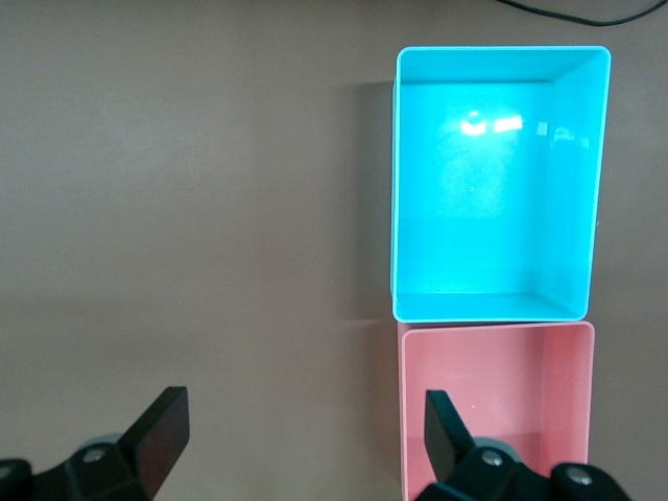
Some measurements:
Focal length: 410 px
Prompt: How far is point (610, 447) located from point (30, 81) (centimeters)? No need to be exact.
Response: About 101 centimeters

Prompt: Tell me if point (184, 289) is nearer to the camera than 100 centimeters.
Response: Yes

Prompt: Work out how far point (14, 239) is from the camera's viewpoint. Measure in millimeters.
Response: About 585 millimeters

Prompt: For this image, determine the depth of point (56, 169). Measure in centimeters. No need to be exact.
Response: About 57 centimeters

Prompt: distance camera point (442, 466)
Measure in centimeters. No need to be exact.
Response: About 12 centimeters

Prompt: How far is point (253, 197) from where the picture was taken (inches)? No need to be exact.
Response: About 23 inches

